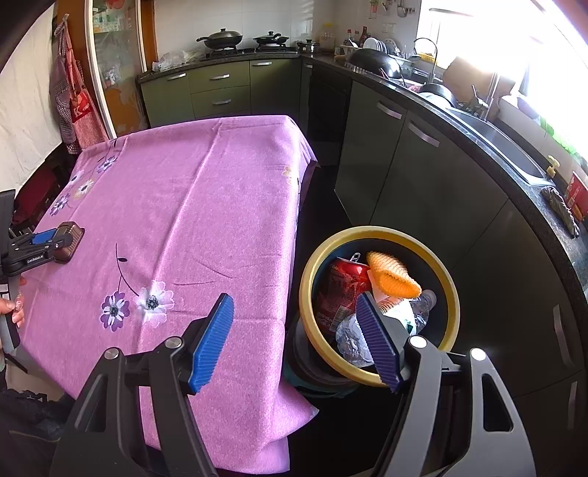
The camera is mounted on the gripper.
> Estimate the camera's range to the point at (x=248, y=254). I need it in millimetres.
Approx. 246 millimetres
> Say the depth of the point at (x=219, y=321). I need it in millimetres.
Approx. 95 millimetres
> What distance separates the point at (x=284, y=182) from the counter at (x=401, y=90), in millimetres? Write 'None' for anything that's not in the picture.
Approx. 609 millimetres
